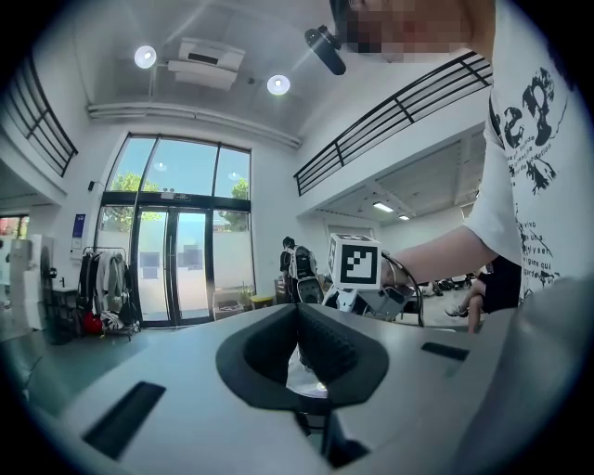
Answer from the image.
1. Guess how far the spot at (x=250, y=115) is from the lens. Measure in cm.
It's roughly 377.8 cm from the lens.
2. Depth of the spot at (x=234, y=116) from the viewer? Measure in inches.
Somewhere near 130.6 in.
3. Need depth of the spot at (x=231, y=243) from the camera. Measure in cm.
Approximately 352.4 cm.
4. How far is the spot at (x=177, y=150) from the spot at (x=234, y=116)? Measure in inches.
About 79.8 in, straight-line.
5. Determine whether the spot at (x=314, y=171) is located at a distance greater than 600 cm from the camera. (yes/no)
no
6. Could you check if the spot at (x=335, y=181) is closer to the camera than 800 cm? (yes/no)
yes
